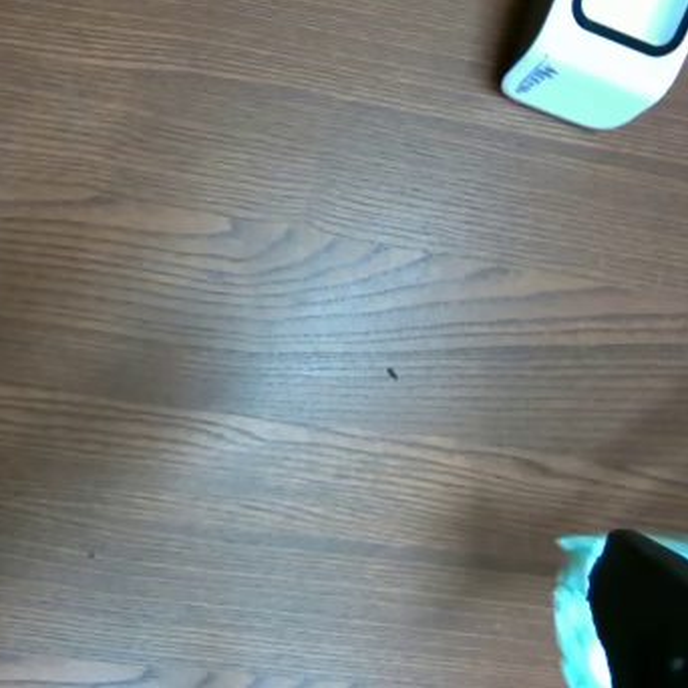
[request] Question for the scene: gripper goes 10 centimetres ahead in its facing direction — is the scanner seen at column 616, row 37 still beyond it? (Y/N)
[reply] Y
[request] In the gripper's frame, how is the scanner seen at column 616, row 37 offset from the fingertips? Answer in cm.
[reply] right by 20 centimetres, up by 6 centimetres, forward by 34 centimetres
